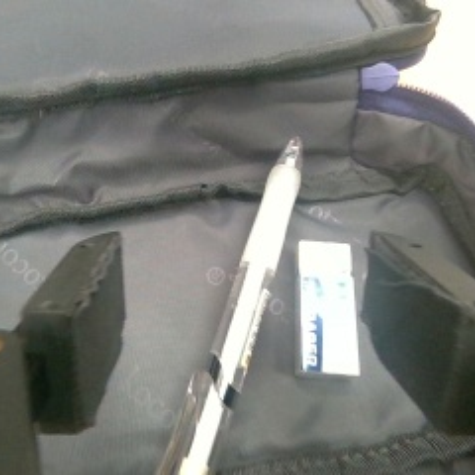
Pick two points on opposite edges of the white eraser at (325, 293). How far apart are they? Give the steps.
Real size ≈ 4.2 cm
Opposite edges: (324, 241), (329, 374)
Size in the image = √((329 - 324)² + (374 - 241)²) = 133 px
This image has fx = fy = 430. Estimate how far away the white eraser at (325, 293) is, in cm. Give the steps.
Distance from the camera = focal length · real size / size in the image = 430 · 4.2 / 133 = 13.6 cm
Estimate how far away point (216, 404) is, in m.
0.119
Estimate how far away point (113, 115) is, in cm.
15.0
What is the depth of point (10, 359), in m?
0.063
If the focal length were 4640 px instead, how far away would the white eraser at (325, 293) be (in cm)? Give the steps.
Distance from the camera = focal length · real size / size in the image = 4640 · 4.2 / 133 = 146.5 cm
